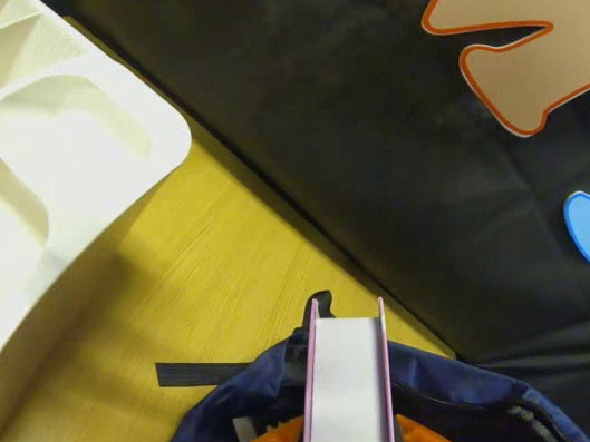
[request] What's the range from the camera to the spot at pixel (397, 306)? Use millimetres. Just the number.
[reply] 604
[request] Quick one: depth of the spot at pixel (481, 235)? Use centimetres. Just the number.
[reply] 44.4
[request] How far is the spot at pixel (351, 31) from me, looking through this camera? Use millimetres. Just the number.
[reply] 319
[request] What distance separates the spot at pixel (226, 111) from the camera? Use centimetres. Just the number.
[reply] 43.9
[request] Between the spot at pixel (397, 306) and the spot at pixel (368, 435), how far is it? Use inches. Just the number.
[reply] 21.1
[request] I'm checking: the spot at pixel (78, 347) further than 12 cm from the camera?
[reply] Yep
